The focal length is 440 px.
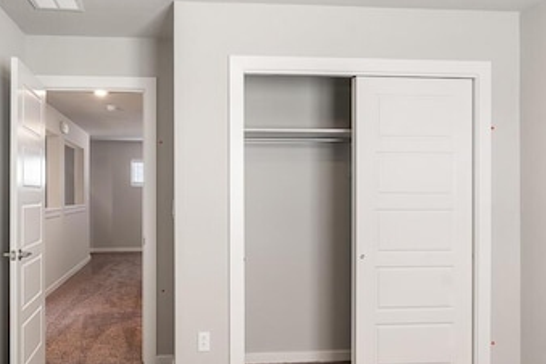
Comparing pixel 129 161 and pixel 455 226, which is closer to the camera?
pixel 455 226

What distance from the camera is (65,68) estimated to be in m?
3.14

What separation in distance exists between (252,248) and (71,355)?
5.50 feet

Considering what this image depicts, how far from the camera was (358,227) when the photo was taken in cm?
292

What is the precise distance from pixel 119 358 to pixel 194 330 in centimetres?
111

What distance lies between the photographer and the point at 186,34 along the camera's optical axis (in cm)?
269

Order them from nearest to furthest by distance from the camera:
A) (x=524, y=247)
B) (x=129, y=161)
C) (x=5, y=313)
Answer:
(x=5, y=313) < (x=524, y=247) < (x=129, y=161)

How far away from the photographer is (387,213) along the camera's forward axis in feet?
9.74

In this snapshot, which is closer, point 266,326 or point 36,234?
point 36,234

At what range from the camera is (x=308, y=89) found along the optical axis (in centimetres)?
353

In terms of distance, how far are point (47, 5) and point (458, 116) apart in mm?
2684

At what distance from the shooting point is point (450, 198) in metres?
3.05

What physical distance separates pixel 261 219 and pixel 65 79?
71.4 inches

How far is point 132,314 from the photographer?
4.61m

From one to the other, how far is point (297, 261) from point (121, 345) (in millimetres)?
1664

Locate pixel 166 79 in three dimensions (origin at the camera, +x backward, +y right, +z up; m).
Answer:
(-3.29, -0.82, 0.77)

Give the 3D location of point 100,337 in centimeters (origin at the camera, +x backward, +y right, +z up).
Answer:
(-379, -157, -141)

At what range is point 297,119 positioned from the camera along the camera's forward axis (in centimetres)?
352

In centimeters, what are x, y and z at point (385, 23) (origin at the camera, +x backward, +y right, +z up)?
(-299, 69, 101)

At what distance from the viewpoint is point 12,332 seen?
2.34 metres

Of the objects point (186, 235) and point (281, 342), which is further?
point (281, 342)

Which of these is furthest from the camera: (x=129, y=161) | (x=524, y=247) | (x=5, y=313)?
(x=129, y=161)

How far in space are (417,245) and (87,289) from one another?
4.56m
